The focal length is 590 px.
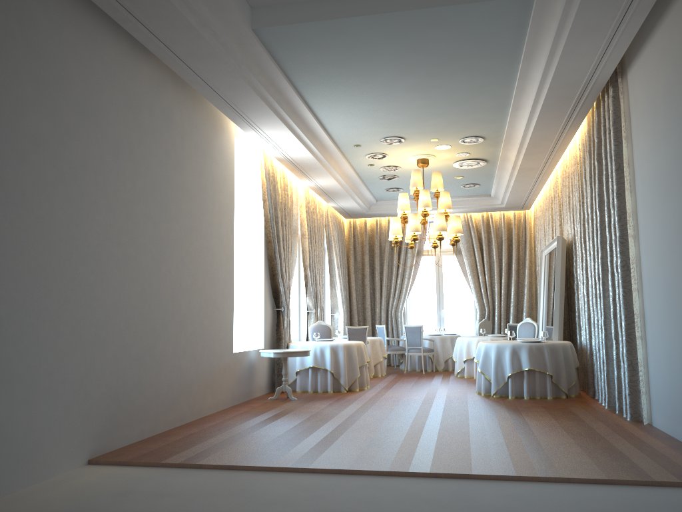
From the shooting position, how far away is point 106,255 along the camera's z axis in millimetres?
5681

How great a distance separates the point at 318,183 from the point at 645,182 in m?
6.94

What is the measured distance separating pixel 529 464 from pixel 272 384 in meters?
6.19

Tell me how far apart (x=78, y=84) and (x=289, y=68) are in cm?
271

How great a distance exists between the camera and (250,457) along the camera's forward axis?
533 centimetres

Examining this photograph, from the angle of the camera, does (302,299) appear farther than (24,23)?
Yes

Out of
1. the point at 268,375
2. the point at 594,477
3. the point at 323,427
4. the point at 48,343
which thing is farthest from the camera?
the point at 268,375

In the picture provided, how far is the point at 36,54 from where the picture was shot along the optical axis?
483cm

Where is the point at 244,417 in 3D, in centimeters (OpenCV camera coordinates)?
(-124, 207, 761)

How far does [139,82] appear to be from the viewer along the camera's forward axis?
21.0 feet

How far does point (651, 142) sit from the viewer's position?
20.7 ft

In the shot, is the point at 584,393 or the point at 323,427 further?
the point at 584,393

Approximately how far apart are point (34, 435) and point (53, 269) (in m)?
1.33

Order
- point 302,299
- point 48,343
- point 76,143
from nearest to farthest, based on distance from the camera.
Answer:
point 48,343 → point 76,143 → point 302,299

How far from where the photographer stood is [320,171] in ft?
37.1

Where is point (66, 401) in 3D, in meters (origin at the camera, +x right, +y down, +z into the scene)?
(-2.34, 1.24, 5.05)

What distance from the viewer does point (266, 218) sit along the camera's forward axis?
1023cm

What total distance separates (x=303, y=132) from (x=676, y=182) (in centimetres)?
535

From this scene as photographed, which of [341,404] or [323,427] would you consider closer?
[323,427]

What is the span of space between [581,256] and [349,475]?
6371 mm

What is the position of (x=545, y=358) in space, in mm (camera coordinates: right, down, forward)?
(3125, 1560, 9011)

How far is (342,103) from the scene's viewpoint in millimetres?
8503

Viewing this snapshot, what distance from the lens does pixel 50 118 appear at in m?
4.98
